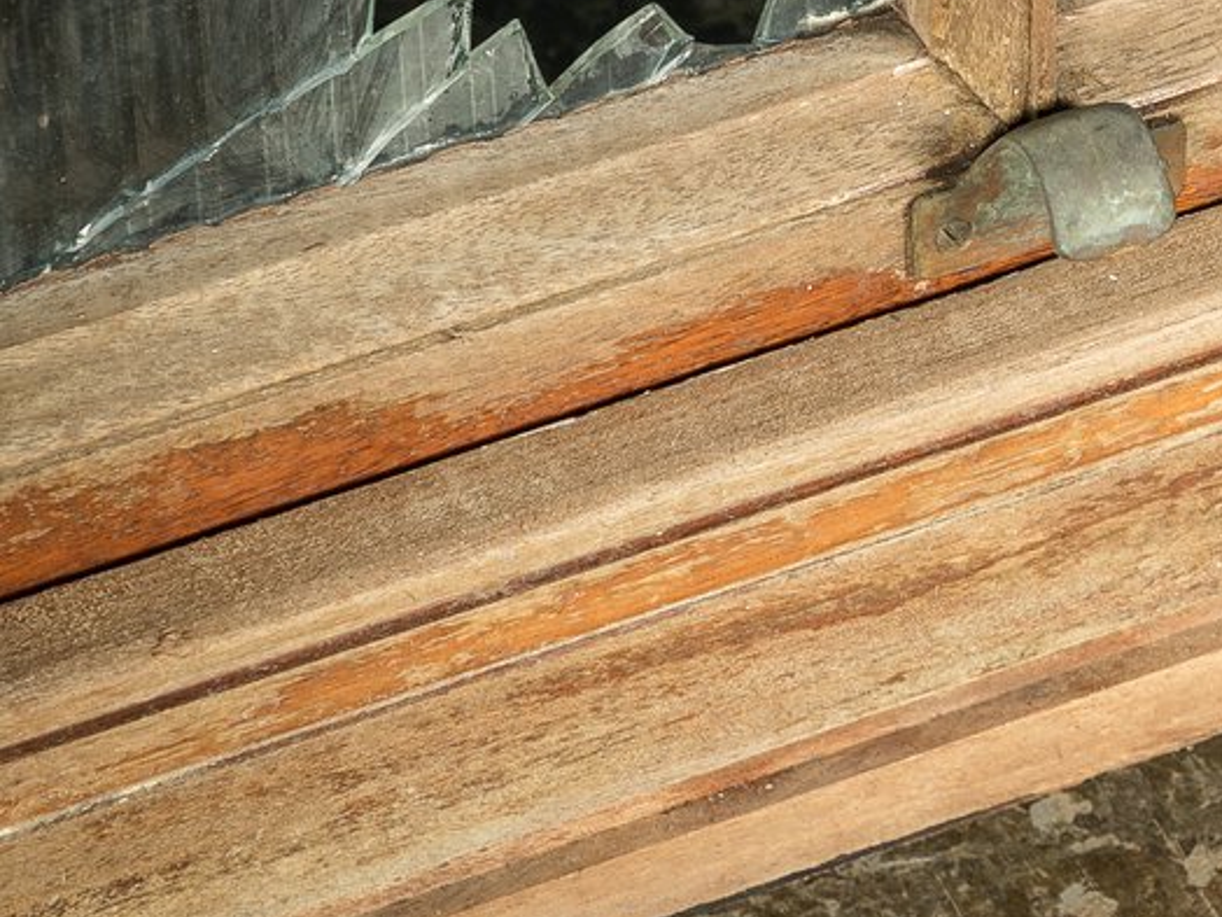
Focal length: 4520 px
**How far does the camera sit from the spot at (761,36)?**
In this image, the depth of the spot at (761,36) is roughly 100.9 cm.

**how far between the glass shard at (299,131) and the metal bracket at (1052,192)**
Measured point to point, the glass shard at (299,131) and the metal bracket at (1052,192) are 16.5 cm apart.

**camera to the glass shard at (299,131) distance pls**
The range from the camera to the glass shard at (299,131) is 98.5 cm.

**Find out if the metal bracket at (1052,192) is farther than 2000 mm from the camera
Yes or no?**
No.

